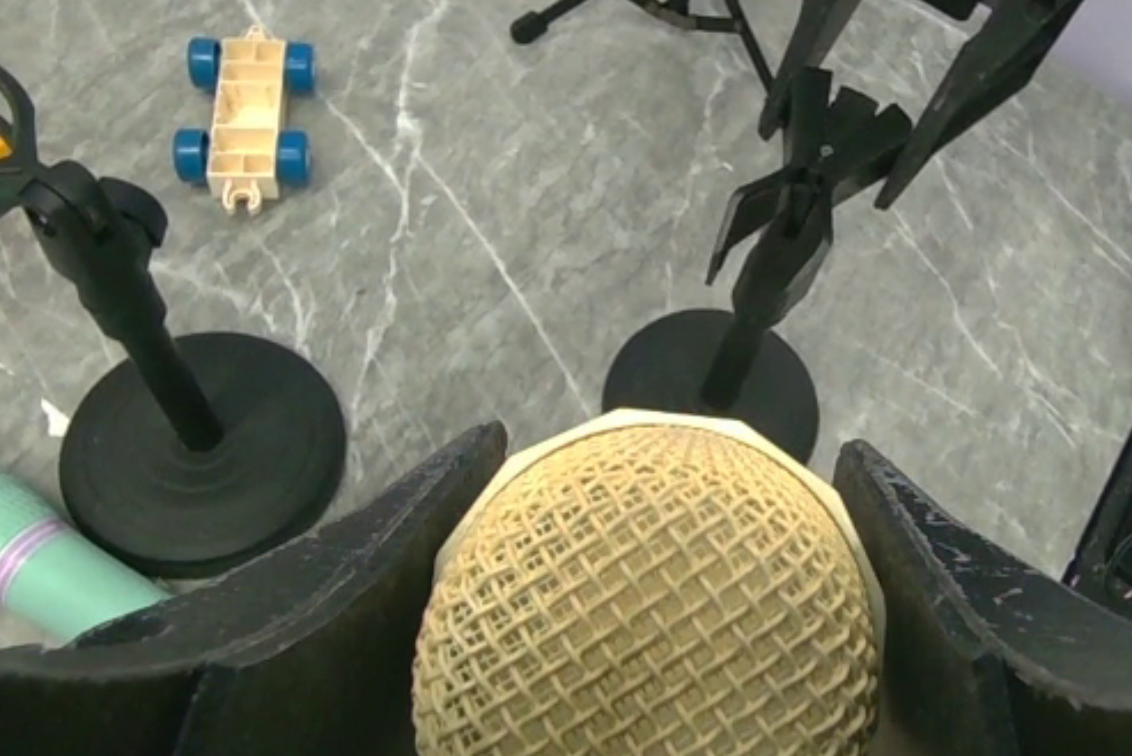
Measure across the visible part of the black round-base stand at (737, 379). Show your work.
True span ≈ 10.3 cm
Endpoints: (624, 348), (817, 401)
Span in the image = √((817 − 624)² + (401 − 348)²) = 200 px
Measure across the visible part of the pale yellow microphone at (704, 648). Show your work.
True span ≈ 4.4 cm
Endpoints: (419, 648), (880, 648)
Span in the image = 880 − 419 = 461 px
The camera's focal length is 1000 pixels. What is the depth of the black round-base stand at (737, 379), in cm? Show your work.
Depth = focal length × true span ÷ span in the image = 1000 × 10.3 ÷ 200 = 51.5 cm
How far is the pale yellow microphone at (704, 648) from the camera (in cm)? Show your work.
Depth = focal length × true span ÷ span in the image = 1000 × 4.4 ÷ 461 = 9.5 cm
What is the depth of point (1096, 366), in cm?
58.1
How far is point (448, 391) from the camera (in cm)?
48.3
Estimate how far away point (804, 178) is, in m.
0.313
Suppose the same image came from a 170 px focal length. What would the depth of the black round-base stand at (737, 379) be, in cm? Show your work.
Depth = focal length × true span ÷ span in the image = 170 × 10.3 ÷ 200 = 8.8 cm
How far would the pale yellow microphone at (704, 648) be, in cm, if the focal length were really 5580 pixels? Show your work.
Depth = focal length × true span ÷ span in the image = 5580 × 4.4 ÷ 461 = 53.3 cm
